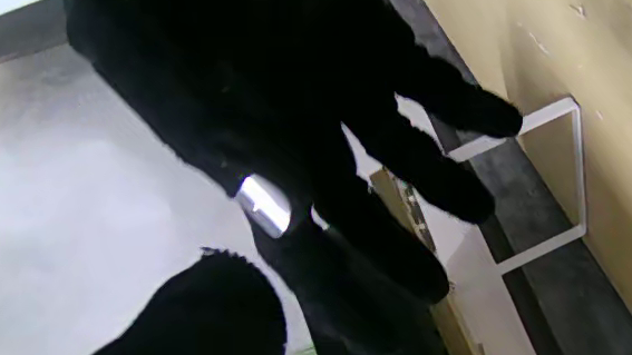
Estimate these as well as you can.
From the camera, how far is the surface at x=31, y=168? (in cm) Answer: 85.9
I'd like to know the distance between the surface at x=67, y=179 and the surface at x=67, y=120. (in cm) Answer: 11.2
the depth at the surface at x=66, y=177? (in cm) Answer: 83.6
